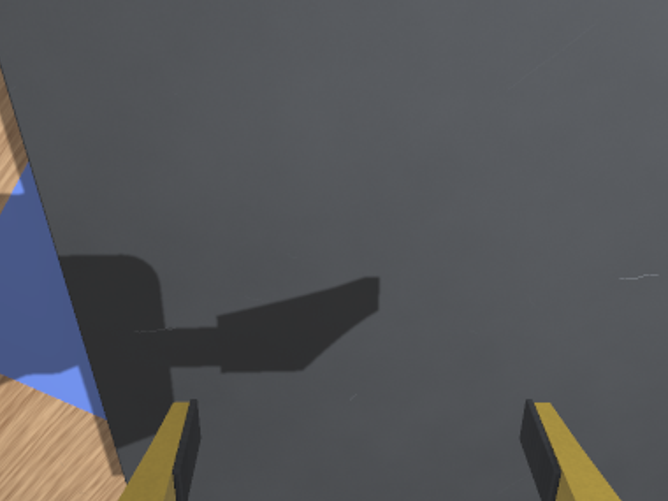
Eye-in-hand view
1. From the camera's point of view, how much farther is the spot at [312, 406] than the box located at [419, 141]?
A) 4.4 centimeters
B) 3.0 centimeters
A
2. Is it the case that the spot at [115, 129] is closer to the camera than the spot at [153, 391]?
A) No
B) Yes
B
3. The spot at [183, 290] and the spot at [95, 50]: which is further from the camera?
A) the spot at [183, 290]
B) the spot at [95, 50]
A
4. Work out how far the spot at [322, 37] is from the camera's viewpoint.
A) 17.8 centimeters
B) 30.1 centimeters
A
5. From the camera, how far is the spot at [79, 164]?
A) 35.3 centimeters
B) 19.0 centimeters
B
